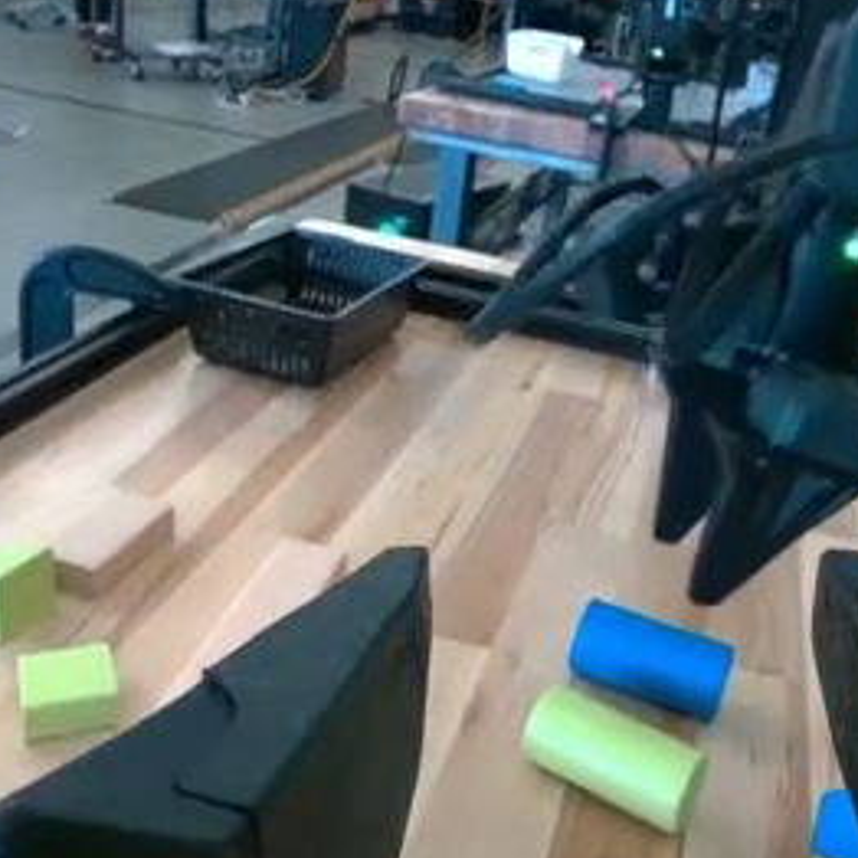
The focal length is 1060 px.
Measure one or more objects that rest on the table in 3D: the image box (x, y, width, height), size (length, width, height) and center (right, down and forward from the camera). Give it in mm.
- green cylinder: [524, 688, 180, 147], [63, 22, 23], [64, 119, 372] mm

